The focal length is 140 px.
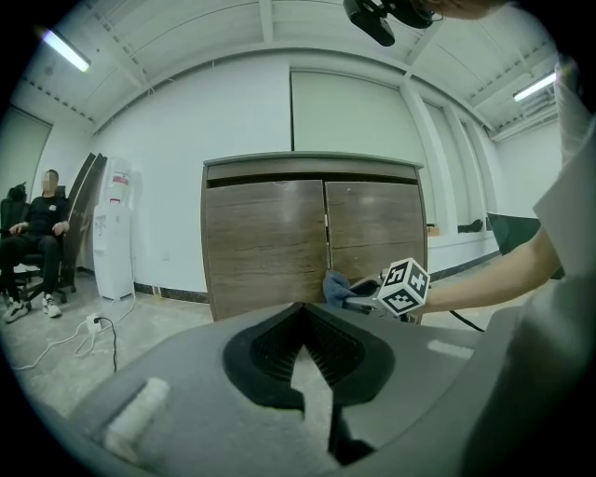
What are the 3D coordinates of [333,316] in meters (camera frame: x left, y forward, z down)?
(-0.024, 0.084, 0.054)

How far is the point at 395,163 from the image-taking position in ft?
1.296

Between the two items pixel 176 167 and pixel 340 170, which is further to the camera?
pixel 176 167

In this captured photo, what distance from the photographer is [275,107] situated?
922 mm

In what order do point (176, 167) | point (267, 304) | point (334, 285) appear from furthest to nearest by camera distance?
point (176, 167) → point (267, 304) → point (334, 285)

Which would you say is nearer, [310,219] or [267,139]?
[310,219]

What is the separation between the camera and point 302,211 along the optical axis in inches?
15.35

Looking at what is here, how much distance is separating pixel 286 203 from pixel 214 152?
0.966 metres

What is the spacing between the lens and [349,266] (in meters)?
0.393

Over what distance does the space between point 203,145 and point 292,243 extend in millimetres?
1168

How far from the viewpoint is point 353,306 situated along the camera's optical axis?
0.318 metres

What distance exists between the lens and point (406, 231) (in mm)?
398

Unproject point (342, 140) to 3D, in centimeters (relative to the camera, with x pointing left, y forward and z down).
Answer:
(-40.5, 111.5, -87.7)

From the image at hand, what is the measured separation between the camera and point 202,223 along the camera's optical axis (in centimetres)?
37.1

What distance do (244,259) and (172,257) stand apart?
957mm

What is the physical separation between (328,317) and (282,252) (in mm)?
310

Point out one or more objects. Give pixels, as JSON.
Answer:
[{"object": "chair", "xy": [35, 262]}]

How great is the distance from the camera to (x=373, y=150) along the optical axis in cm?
111.7
